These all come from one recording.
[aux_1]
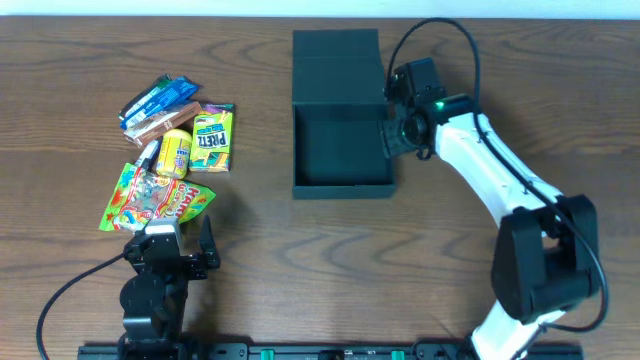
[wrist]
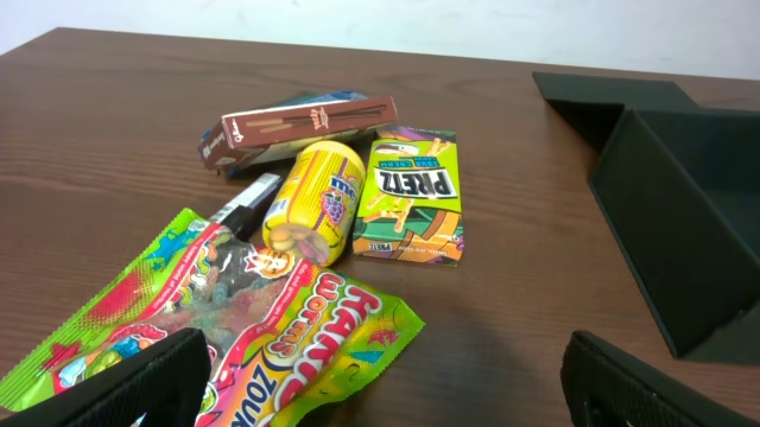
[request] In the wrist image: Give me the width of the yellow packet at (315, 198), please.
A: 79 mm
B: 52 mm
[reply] B: 52 mm
